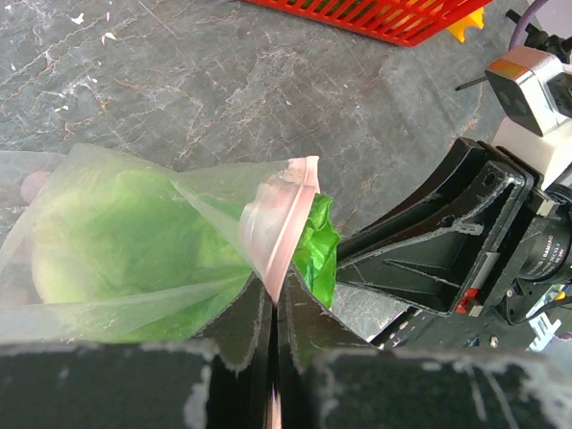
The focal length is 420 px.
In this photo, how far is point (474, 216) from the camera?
23.8 centimetres

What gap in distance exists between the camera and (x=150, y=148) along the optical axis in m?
0.323

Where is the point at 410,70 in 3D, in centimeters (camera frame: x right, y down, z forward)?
(14.0, -16.2, 46.8)

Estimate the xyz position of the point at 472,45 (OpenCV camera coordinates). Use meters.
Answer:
(0.237, -0.214, 0.527)

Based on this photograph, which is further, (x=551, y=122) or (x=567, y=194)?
(x=567, y=194)

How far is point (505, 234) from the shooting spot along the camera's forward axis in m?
0.239

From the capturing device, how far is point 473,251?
24.8 centimetres

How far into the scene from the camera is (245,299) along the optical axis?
105 mm

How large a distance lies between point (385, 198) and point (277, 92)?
14.7cm

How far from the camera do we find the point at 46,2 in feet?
1.025

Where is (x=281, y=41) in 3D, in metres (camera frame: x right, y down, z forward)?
(-0.005, -0.166, 0.399)

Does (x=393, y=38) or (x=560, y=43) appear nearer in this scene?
(x=393, y=38)

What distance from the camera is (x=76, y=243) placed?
264 mm

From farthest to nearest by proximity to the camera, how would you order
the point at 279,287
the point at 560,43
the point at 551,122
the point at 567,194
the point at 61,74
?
the point at 560,43, the point at 61,74, the point at 567,194, the point at 551,122, the point at 279,287

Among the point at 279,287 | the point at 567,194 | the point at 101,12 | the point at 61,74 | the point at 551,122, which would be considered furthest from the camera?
the point at 101,12

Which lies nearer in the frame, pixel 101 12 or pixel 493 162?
pixel 493 162

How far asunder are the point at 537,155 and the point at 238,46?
0.859ft

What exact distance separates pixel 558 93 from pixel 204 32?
27.8 cm

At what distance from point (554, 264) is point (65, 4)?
0.393 m

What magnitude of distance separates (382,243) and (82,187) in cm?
20.1

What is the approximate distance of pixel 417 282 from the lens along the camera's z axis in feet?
0.882

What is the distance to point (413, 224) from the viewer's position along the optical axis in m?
0.275

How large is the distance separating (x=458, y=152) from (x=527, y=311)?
0.282 metres
